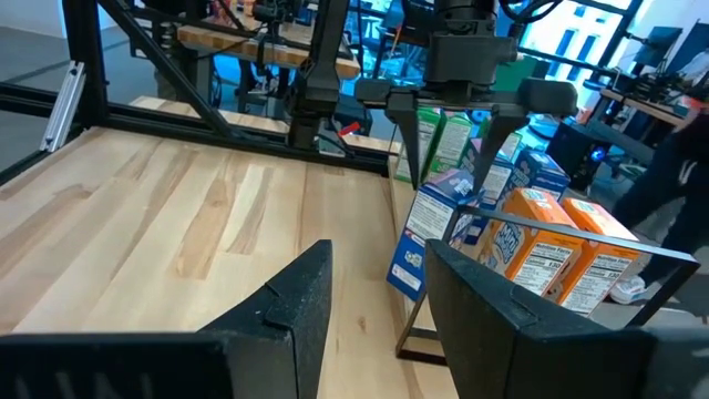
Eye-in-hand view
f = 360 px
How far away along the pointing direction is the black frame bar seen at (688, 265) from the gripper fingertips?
Around 15.8 centimeters
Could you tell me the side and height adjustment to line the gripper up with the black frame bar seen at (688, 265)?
Right 26.2 centimeters, down 9.9 centimeters
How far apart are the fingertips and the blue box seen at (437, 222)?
Around 22.7 centimeters
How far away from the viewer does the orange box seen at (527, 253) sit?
Around 32.4 centimeters
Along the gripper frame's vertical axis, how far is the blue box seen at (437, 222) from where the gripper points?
Down 8.0 centimeters
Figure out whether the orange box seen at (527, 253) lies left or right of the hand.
Right
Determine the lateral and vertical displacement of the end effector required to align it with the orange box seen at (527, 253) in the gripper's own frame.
Right 14.7 centimeters, down 10.5 centimeters
